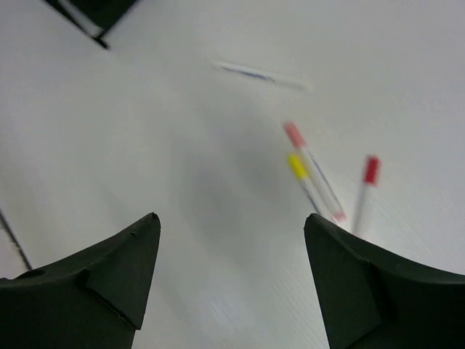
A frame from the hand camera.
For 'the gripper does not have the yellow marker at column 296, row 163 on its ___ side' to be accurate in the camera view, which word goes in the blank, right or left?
left
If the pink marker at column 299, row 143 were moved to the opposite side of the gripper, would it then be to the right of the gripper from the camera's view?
no
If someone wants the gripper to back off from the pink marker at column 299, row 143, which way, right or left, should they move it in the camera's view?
left
